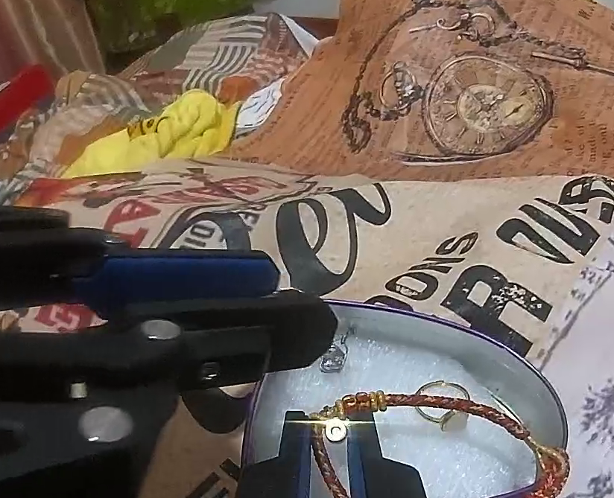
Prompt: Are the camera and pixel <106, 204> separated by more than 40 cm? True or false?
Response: False

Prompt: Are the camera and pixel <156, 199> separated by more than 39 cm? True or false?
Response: False

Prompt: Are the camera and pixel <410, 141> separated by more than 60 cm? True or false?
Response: False

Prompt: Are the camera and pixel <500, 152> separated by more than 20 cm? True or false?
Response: True

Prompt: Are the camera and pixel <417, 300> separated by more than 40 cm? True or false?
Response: False

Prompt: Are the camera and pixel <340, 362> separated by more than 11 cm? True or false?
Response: True

